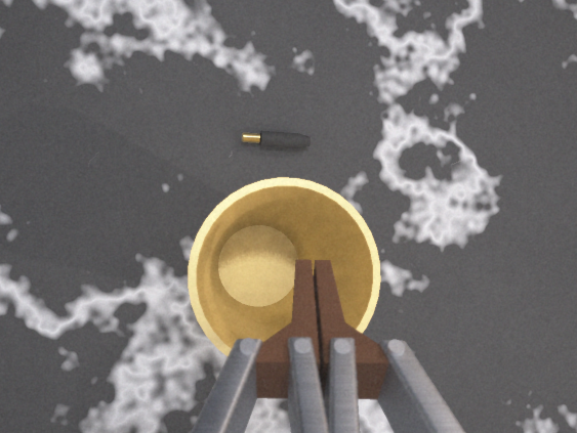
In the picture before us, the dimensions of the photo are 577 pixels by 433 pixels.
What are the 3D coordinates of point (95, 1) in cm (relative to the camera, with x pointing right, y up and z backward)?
(-10.7, 12.0, -23.9)

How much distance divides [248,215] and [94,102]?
0.110 meters

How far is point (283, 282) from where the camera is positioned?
0.802ft

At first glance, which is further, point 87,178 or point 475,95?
point 475,95

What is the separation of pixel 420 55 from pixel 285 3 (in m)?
0.090

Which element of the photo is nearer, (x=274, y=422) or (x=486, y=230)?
(x=274, y=422)

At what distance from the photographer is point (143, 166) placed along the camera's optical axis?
238mm

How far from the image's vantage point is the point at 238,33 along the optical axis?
0.254 meters

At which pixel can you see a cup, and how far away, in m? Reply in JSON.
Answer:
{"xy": [269, 257], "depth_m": 0.244}

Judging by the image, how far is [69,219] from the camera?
0.228 m

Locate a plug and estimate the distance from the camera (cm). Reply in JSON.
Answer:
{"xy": [277, 139], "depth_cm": 24.5}

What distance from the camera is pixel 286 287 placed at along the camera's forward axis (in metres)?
0.245

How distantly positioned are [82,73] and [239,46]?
0.088 meters

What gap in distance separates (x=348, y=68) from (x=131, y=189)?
0.147m

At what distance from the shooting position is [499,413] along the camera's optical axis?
26.9 centimetres

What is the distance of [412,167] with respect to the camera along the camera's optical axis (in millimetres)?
269

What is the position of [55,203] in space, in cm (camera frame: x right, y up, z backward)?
(-12.4, 0.7, -22.7)

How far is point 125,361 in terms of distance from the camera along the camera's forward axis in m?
0.229
